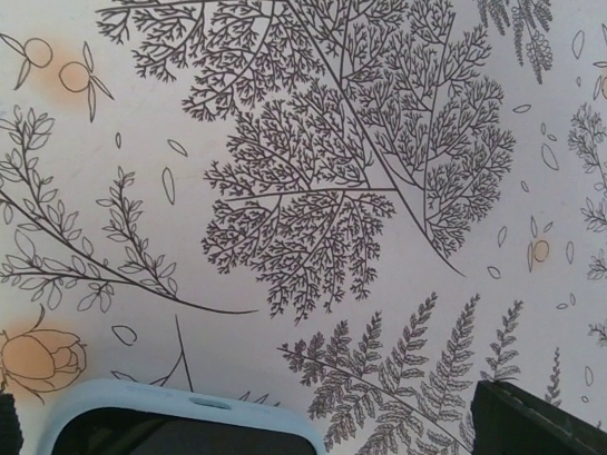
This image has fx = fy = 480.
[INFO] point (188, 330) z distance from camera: 12.2 centimeters
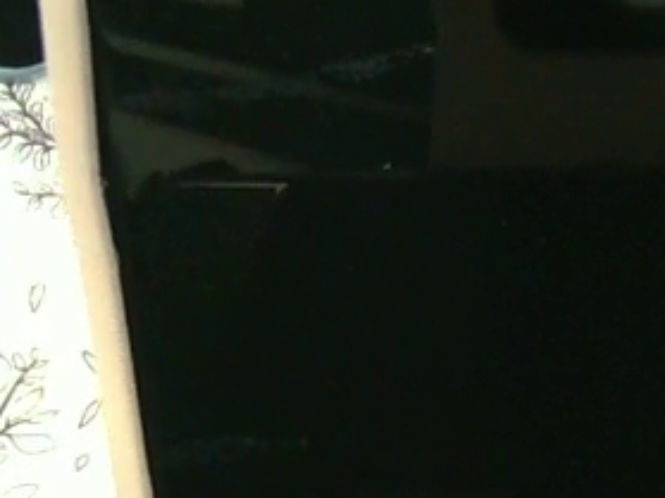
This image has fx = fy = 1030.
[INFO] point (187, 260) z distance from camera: 7.9 centimeters
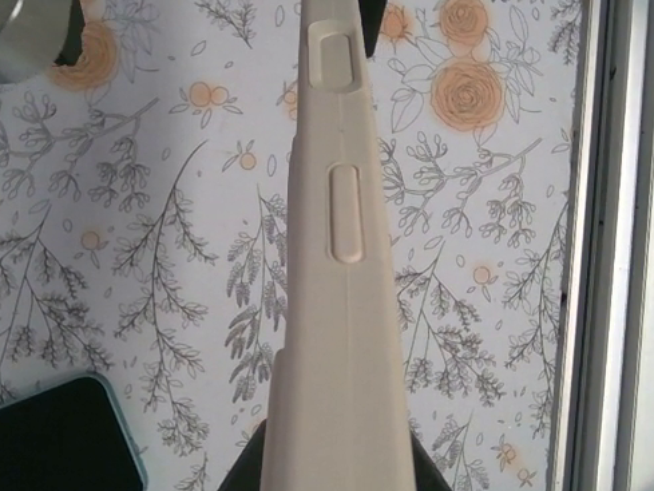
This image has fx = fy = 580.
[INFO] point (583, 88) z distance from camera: 31.4 centimeters
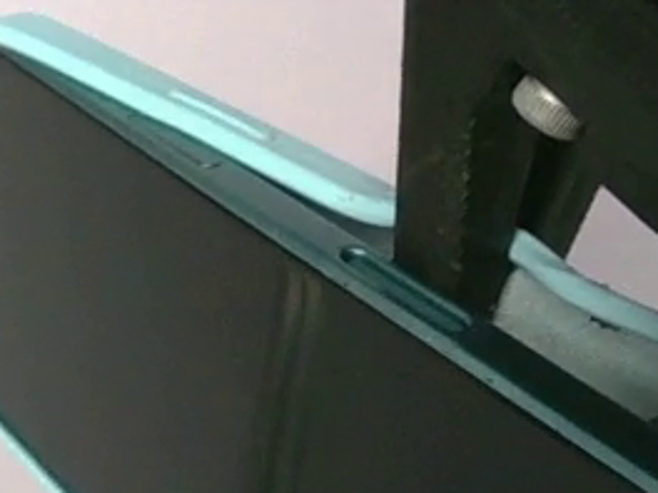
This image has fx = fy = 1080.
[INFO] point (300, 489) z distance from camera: 13.0 centimeters
